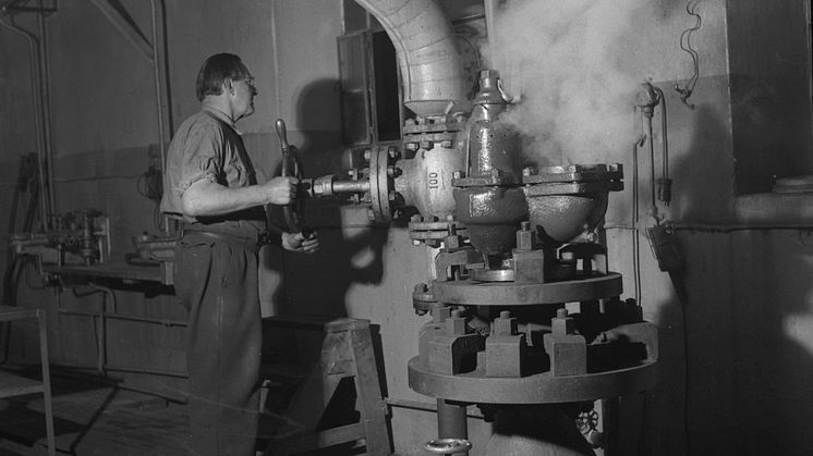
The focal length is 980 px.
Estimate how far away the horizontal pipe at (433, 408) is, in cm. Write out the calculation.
Edges: (385, 404), (481, 413)
Physical span ~ 37.7 cm
Span in the image = sqrt((481 - 385)**2 + (413 - 404)**2) = 96 px
Depth = focal length * physical span / span in the image = 980 * 37.7 / 96 = 384.9 cm
